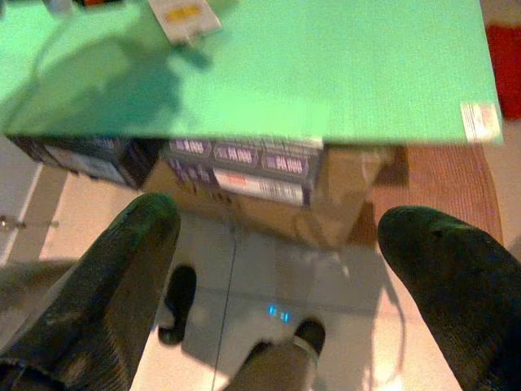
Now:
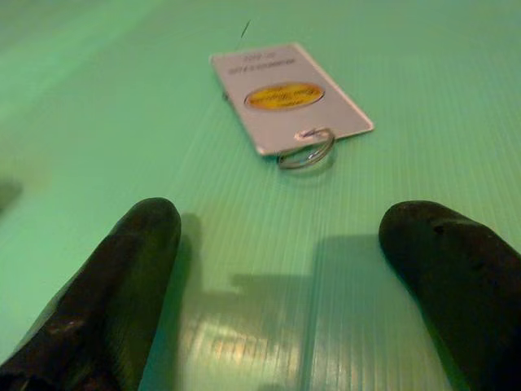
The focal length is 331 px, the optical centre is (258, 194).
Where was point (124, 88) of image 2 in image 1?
[109, 21]
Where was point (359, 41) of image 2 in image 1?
out of view
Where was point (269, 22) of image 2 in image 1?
out of view
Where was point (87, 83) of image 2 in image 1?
[88, 20]
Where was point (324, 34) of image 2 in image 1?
out of view
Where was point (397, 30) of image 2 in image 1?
out of view
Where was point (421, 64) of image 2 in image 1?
out of view
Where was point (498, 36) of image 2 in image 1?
out of view
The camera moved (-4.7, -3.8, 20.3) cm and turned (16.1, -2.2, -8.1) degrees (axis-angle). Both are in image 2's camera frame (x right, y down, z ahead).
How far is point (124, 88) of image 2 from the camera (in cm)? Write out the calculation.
In image 1: (109, 21)
Lens distortion: small
Without the rotation = (109, 21) rotated by (-16.1, 2.2, 8.1) degrees = (155, 112)
Disparity in x = 155 − 124 = 31 px
Pixels from centre = 155 − 258 = -103 px
Depth = (focal length × move right − pixels from centre × move ahead) / disparity = (331 × (-4.7) − (-103) × 20.3) / 31 = (-1555.7 − (-2090.9)) / 31 = 535.2 / 31 = 17.3 cm
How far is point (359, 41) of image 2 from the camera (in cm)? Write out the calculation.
In image 1: out of view, so can't triangulate
Depth ≈ 18.1 cm
